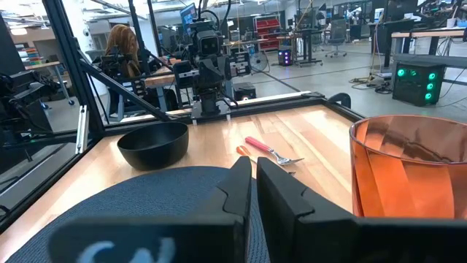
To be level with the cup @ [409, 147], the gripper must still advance 0.101 meters.
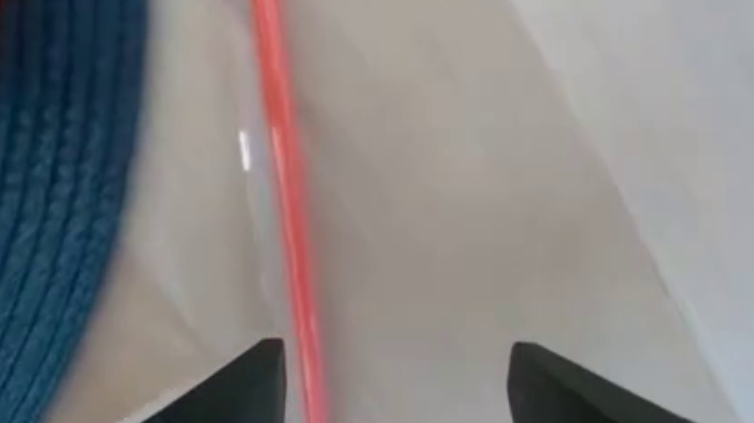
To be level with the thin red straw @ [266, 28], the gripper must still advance 0.037 meters.
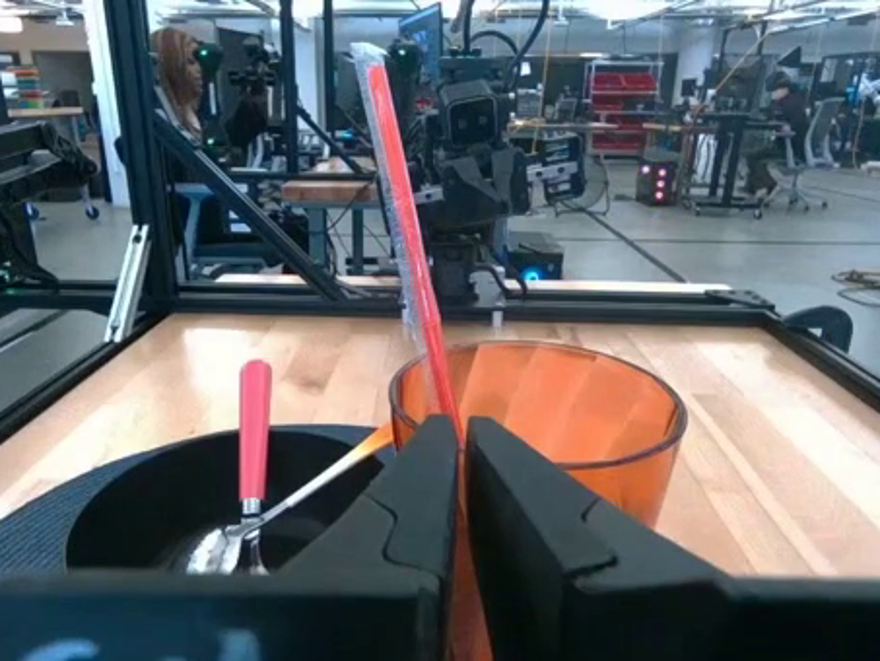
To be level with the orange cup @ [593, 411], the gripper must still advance 0.107 meters.
